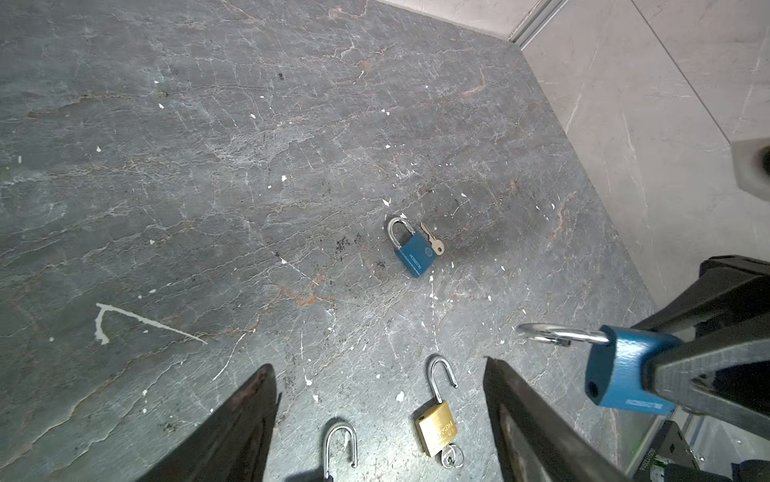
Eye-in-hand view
If a loop walks image rows from top to bottom, which of the brass padlock at (437, 429) or the silver key at (437, 245) does it hit first?
the silver key

From the wrist camera's view, on which side of the gripper, right or left, could another object sit while sharing the brass padlock at (437, 429)'s side?
right

Using screen coordinates where y increases downward, is the dy needed to move a cursor from the brass padlock at (437, 429) to the silver key at (437, 245) positive or negative?
negative

